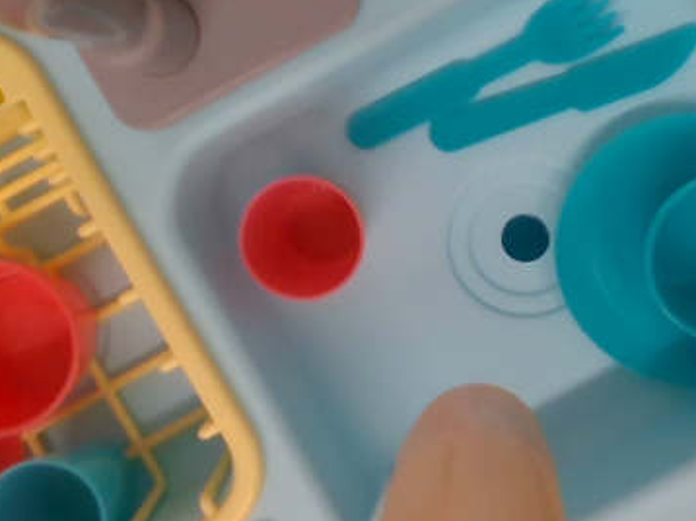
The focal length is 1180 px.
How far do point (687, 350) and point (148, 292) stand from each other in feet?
0.627

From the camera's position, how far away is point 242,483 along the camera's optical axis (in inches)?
15.19

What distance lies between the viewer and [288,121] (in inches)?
17.20

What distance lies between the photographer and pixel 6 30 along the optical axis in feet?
1.252

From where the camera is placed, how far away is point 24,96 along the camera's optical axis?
379 mm

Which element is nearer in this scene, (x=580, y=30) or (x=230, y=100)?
(x=230, y=100)

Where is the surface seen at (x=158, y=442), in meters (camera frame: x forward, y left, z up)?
(0.452, 0.069, -0.066)

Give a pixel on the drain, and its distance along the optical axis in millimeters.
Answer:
(522, 236), 438 millimeters

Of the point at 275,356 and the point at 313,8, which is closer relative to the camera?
the point at 313,8

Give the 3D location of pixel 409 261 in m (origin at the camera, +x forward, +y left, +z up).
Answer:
(0.442, -0.023, 0.000)

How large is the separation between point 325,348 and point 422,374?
3.7cm

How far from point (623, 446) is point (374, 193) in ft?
0.421

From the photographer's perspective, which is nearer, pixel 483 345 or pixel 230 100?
pixel 230 100

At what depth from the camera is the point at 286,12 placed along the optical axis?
35.9cm

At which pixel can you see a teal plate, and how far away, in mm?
(611, 278), 424 mm

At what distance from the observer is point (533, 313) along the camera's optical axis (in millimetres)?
441

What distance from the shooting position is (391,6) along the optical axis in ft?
1.212

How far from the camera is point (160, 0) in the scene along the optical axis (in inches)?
12.80

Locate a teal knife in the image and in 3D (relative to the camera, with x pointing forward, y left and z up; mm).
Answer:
[570, 88], at (426, -81, 63)

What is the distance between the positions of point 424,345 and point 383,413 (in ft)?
0.096

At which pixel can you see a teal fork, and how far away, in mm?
(492,67), 428 mm

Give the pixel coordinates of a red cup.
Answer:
(300, 238)
